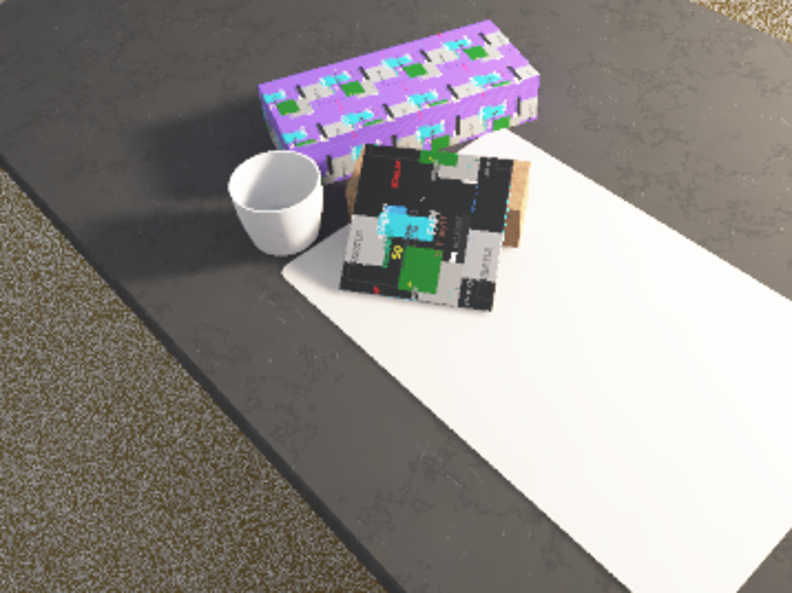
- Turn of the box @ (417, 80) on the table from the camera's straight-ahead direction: 72 degrees
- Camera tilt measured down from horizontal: 50 degrees
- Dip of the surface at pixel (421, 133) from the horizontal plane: 90 degrees
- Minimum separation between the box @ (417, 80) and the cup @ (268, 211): 1.0 centimetres
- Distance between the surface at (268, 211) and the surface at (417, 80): 16.9 centimetres
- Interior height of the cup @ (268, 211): 5.0 centimetres
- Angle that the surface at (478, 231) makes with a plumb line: 59 degrees
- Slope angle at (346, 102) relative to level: 0 degrees
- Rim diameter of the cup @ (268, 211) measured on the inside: 6.6 centimetres
